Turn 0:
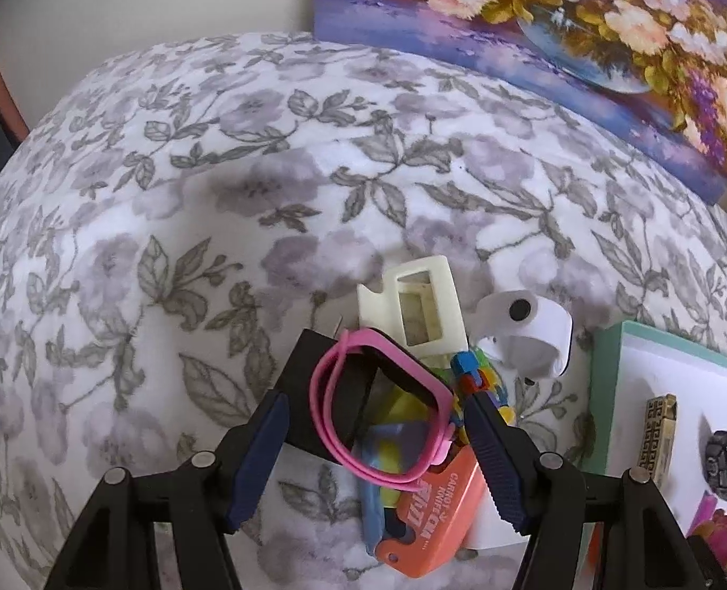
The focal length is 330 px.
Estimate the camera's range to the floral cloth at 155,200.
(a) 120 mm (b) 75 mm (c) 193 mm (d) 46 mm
c
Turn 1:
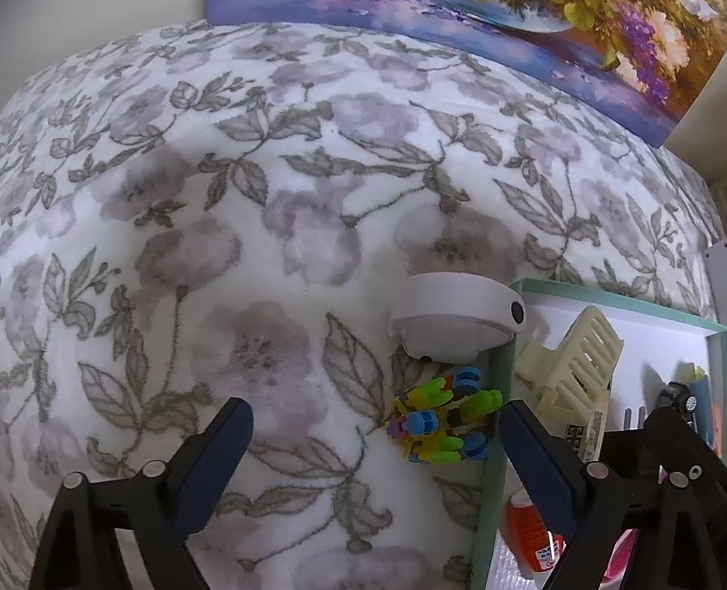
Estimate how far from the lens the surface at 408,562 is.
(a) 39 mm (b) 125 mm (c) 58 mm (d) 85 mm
b
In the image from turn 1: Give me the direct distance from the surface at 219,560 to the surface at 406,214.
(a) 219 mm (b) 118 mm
a
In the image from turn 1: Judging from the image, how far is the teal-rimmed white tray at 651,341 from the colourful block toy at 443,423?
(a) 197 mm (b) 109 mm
a
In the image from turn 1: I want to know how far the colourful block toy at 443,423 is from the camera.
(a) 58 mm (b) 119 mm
b
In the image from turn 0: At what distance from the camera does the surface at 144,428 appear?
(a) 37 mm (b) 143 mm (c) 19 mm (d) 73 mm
b
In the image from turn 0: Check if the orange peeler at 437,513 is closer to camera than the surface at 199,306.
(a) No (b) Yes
b
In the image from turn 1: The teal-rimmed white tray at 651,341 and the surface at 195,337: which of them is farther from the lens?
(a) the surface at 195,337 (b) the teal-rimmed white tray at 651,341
b
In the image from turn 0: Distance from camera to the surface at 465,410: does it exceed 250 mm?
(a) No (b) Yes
a
